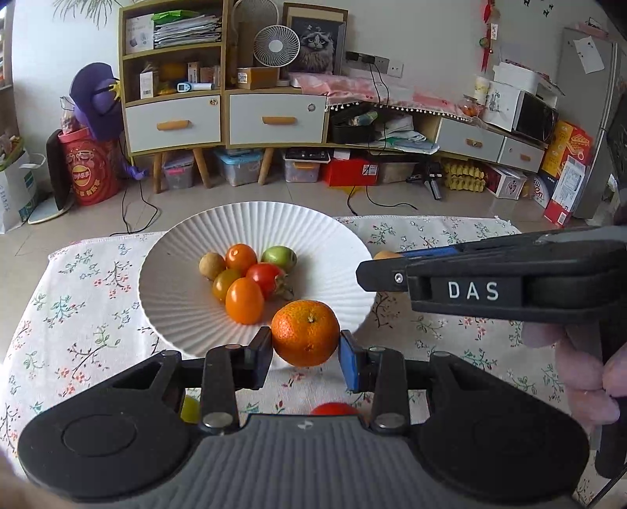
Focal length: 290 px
The range from the camera to the floral tablecloth at (450, 333) is 25.5 centimeters.
The range from the camera to the white plate at (344, 251) is 27.8 centimeters.
The range from the camera to pixel (419, 69) is 113.3 centimeters.
The range from the camera to pixel (482, 359) is 22.9 centimeters.
The range from the camera to pixel (527, 352) is 23.4 centimeters.
The range from the camera to pixel (272, 177) is 120.7 centimeters.
Pixel (334, 147) lies at roughly 108.0 centimeters from the camera.
From the camera's viewpoint, the farther of pixel (463, 280) and pixel (518, 228) is pixel (518, 228).
